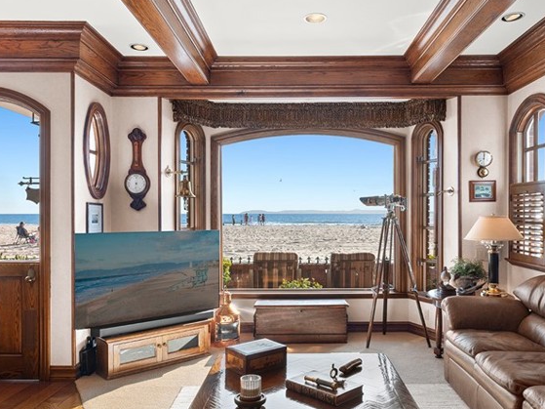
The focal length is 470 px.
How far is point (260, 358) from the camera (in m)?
2.910
